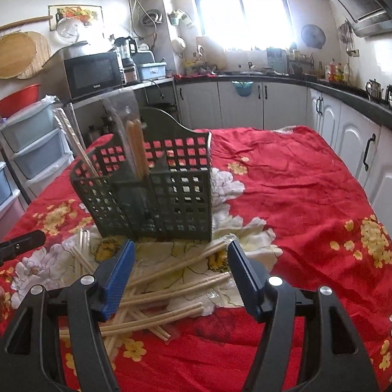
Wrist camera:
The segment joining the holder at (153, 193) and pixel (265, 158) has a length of 0.276 meters.
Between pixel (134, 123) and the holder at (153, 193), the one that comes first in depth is pixel (134, 123).
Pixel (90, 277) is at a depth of 0.070 meters.
